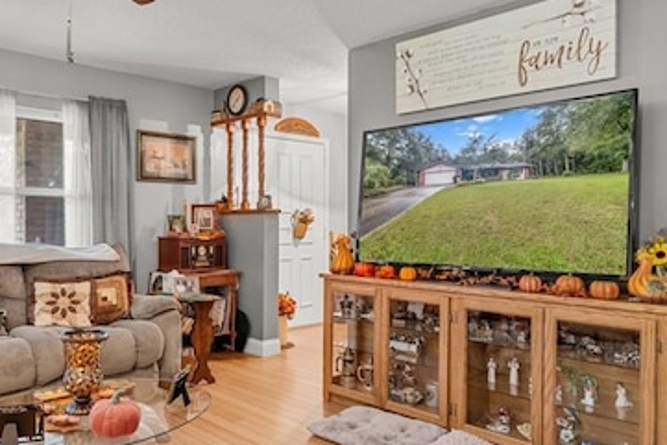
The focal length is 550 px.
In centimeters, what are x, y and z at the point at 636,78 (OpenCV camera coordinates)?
(148, -72, 309)

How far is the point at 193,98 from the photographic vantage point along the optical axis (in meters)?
5.25

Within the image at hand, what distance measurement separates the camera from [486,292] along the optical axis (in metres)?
3.10

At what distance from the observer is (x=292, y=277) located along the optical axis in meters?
6.17

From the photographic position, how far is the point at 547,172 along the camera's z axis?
3166 mm

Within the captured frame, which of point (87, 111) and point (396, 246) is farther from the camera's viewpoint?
point (87, 111)

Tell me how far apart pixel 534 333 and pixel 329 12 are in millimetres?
2201

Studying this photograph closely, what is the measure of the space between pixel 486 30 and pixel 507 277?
4.89 feet

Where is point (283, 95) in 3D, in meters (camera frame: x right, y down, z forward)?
(-0.54, -1.31, 5.69)

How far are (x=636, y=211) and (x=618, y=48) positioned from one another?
0.86m

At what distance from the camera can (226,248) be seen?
204 inches

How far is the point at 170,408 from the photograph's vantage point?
7.45 feet

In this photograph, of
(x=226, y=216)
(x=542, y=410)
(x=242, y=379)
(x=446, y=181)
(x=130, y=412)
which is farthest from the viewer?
(x=226, y=216)

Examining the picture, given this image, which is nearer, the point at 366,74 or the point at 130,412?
the point at 130,412

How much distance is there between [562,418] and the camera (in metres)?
2.93

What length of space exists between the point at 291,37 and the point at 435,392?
255 centimetres

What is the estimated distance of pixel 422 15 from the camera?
12.0 ft

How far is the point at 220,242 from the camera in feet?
16.7

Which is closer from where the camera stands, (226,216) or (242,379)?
(242,379)

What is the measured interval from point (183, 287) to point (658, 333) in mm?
3152

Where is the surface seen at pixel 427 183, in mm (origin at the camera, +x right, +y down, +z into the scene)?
(565, -240, 3623)

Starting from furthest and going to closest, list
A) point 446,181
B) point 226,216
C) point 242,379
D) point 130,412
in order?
point 226,216, point 242,379, point 446,181, point 130,412

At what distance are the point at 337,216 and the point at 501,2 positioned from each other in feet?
12.3
